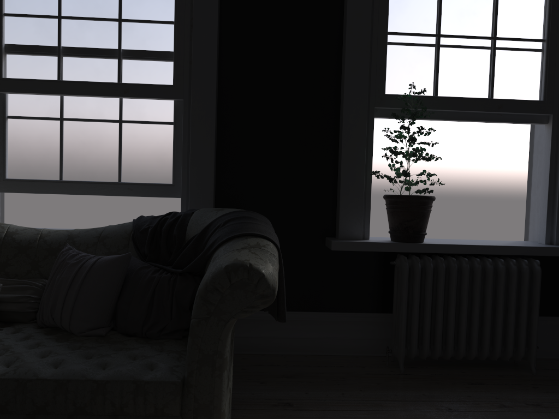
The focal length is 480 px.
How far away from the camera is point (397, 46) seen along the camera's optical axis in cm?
360

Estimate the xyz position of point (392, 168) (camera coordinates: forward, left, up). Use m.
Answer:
(3.66, -0.85, 0.38)

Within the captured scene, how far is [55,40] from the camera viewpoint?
3.49 m

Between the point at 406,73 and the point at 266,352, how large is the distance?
236 centimetres

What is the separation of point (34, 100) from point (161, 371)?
2458mm

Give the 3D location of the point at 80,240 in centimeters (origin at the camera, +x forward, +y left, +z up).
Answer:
(304, 125, -13)

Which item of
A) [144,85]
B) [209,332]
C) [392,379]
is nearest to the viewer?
[209,332]

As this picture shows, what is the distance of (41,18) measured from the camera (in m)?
3.47

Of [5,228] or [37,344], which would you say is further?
[5,228]

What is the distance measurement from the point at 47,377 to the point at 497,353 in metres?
2.92

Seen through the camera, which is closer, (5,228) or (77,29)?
(5,228)

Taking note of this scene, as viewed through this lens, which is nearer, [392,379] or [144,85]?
[392,379]

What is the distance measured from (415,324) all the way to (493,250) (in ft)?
2.61

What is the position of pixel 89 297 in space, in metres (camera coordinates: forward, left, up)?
(2.58, 1.01, -0.42)

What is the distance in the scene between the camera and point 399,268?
3.47m

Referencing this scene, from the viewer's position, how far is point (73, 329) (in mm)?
2540

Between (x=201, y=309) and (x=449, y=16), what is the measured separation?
293 cm

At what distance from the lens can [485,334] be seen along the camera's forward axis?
3.45 metres

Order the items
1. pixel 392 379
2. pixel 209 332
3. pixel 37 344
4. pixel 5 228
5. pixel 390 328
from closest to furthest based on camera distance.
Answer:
pixel 209 332 < pixel 37 344 < pixel 5 228 < pixel 392 379 < pixel 390 328

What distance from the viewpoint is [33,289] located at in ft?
9.23

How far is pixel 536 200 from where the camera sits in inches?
157

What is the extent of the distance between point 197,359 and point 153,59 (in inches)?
93.1

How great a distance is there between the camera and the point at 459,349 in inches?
136
